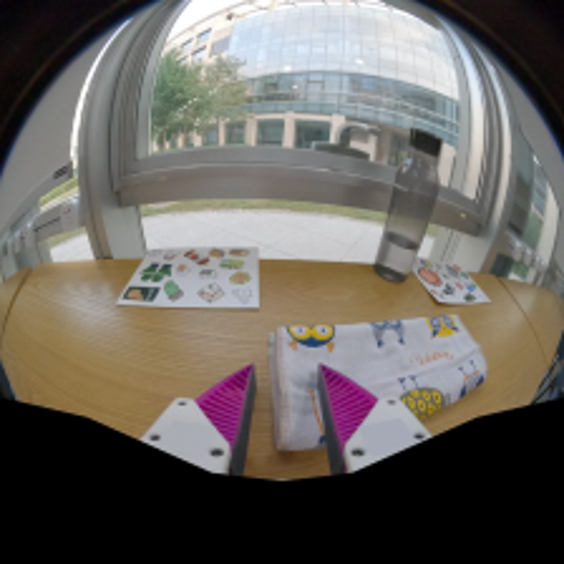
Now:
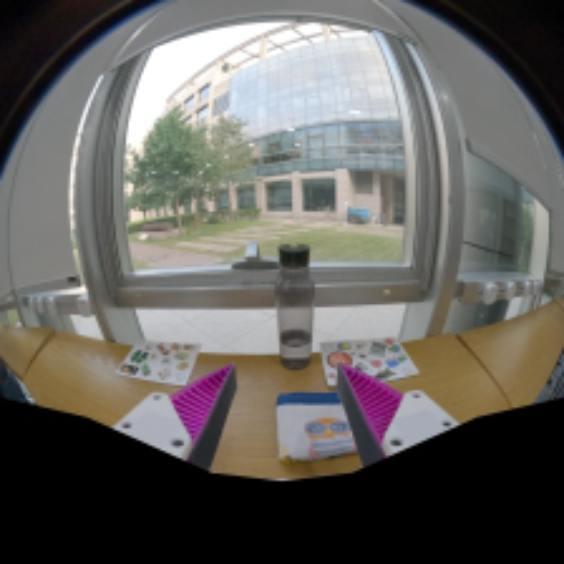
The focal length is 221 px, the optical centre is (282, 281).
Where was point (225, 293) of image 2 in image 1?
[305, 176]
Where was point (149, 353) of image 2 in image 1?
[174, 265]
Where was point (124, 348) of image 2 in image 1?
[128, 265]
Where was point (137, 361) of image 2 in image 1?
[153, 279]
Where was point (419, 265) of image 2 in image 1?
[481, 202]
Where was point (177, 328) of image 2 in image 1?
hidden
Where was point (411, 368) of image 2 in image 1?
[483, 296]
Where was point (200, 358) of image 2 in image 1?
[262, 266]
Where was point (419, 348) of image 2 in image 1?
[480, 280]
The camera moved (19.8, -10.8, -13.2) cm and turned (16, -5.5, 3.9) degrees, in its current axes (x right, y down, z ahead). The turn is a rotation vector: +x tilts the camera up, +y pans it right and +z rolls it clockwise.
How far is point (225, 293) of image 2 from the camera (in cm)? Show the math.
Same point in image 1: (305, 176)
Lens distortion: too large to triangulate
Estimated depth ≈ 50.3 cm
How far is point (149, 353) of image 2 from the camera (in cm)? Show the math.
Same point in image 1: (174, 265)
Lens distortion: too large to triangulate
Estimated depth ≈ 46.8 cm
